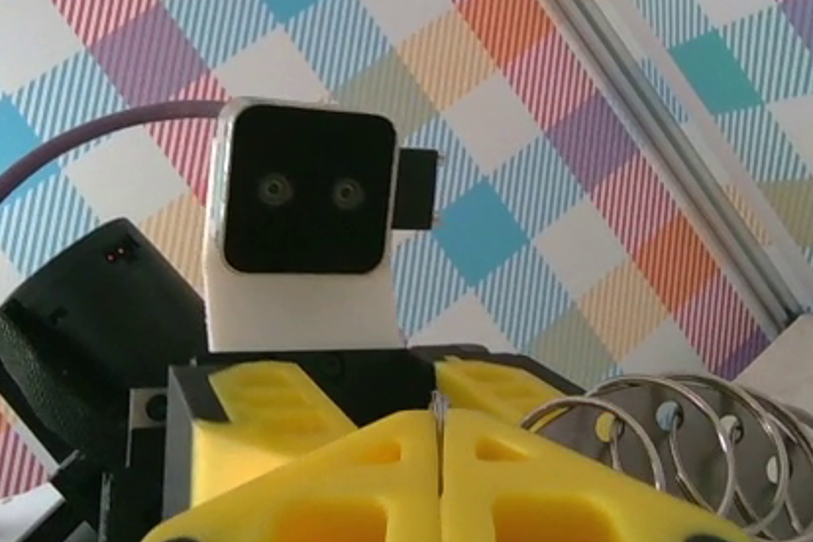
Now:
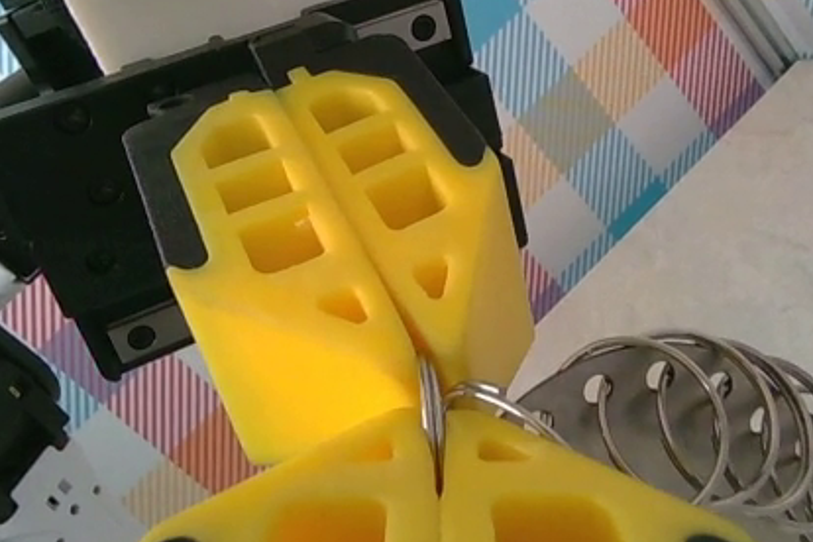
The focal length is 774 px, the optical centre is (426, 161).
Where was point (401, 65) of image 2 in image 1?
moved
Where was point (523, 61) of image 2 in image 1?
[527, 293]
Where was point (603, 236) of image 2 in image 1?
hidden
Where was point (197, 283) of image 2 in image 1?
moved
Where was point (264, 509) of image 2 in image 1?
on the gripper
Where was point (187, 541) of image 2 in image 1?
on the gripper
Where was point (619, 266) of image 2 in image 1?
hidden
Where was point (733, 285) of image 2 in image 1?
out of view
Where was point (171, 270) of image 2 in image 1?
moved
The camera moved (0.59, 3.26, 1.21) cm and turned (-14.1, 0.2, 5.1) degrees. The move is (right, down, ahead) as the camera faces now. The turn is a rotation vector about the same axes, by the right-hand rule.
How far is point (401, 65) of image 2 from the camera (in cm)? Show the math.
In image 1: it moved, so can't triangulate
Depth by eye ≈ 13.9 cm
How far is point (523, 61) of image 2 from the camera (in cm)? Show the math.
In image 1: (527, 293)
Lens distortion: small
Corrected for the turn = (527, 293) rotated by (14.1, -0.2, -5.1) degrees = (526, 92)
Disparity in y = 92 − 61 = 31 px
Pixels from centre = 92 − 161 = -69 px
Depth = (focal length × move down − pixels from centre × move ahead) ÷ disparity = (774 × 3.26 − (-69) × 1.21) ÷ 31 = (2523.24 − (-83.49)) ÷ 31 = 2606.73 ÷ 31 = 84.1 cm
